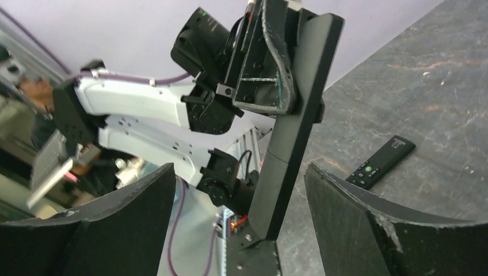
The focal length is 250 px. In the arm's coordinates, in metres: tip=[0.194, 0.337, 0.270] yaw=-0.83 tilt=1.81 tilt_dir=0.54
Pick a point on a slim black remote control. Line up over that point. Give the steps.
Slim black remote control: at (399, 146)
Going straight down, the gripper lands at: (275, 199)
Error right in the picture: about 0.110 m
Error up in the picture: about 0.192 m
Picture right, in the arm's axes = (cos(yaw), sin(yaw)) = (cos(-0.83), sin(-0.83)) = (0.675, -0.738)
Picture up, in the arm's axes = (-sin(yaw), cos(yaw)) = (0.738, 0.675)
Move = error right * picture right + error up * picture up = 0.110 * (0.675, -0.738) + 0.192 * (0.738, 0.675) = (0.216, 0.048) m
New position = tip + move = (0.194, 0.337) + (0.216, 0.048) = (0.410, 0.385) m
Distance to move = sqrt(0.216^2 + 0.048^2) = 0.221 m
Already lined up (within 0.02 m)? 0.221 >= 0.02, so no
